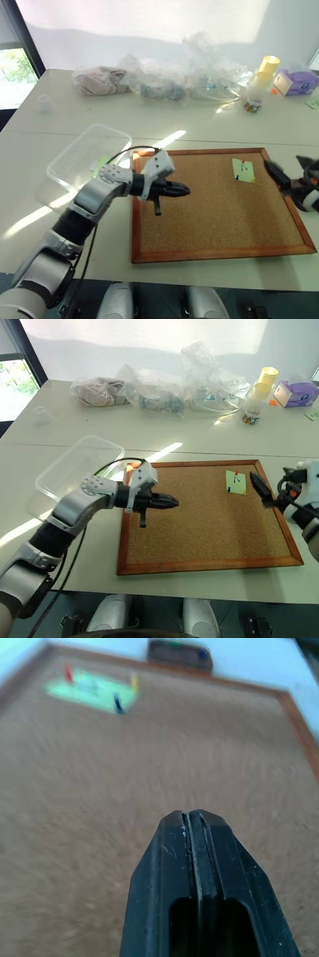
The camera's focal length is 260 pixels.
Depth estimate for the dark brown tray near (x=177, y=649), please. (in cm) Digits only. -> 38.2
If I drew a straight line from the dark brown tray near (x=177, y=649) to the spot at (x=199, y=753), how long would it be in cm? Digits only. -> 23.3
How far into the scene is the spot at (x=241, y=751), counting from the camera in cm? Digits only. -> 24.6
